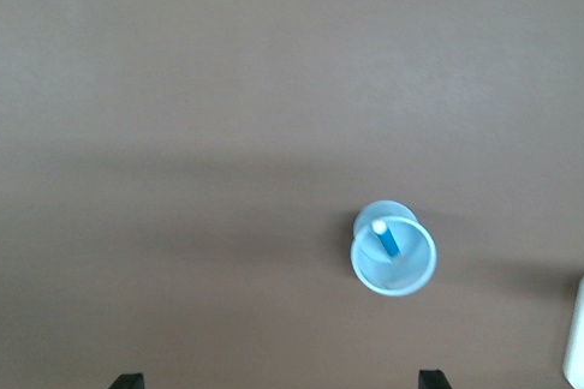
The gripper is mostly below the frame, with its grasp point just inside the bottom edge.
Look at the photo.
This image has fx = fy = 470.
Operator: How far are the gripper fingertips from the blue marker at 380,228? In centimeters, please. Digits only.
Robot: 33.0
